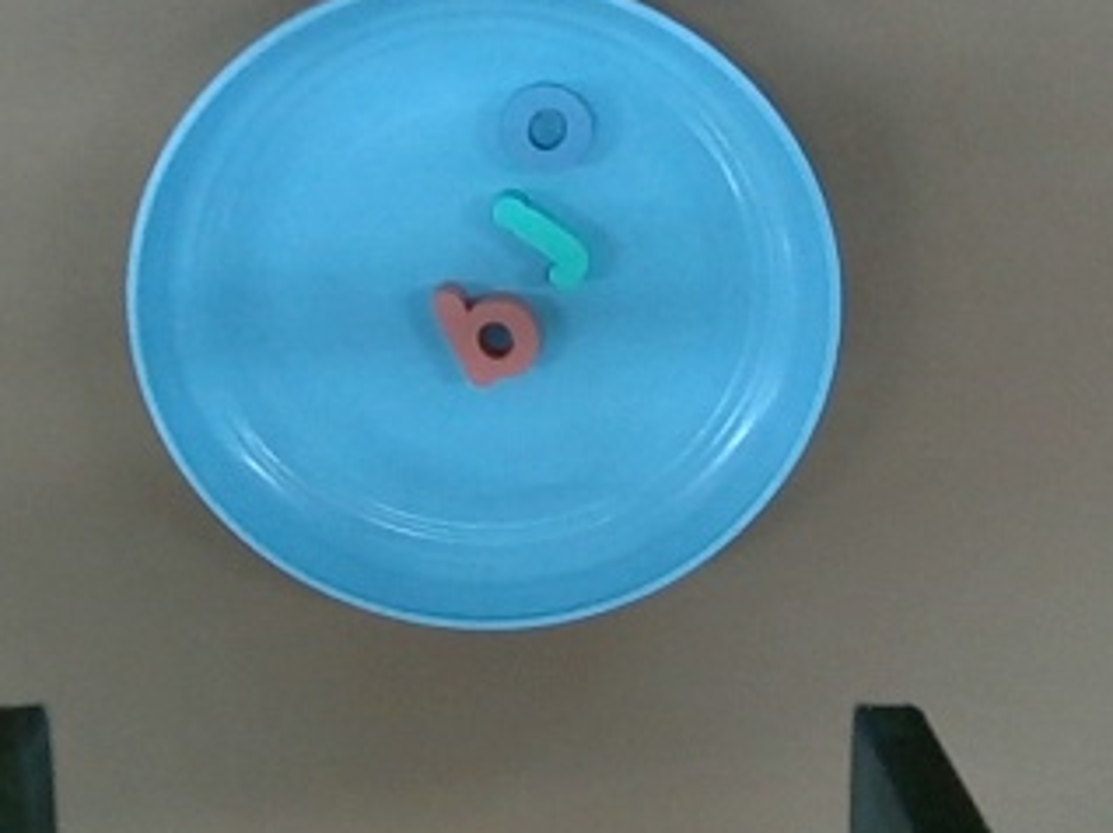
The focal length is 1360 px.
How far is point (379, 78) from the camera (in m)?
0.372
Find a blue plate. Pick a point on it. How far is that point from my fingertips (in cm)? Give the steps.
Where the fingertips would meet: pixel (457, 734), depth ≈ 16.4 cm
Blue plate: pixel (327, 190), depth ≈ 38.4 cm
Ahead = object depth − fingertip depth = 38.4 − 16.4 = 22.0 cm
Right of the fingertips ≈ -5.1 cm
Down from the fingertips ≈ -7.1 cm
Straight-line distance = √(ahead² + right² + down²) = √(22.0² + (-5.1)² + (-7.1)²) = 23.7 cm
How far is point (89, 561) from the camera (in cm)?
42.7
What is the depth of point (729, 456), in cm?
40.0
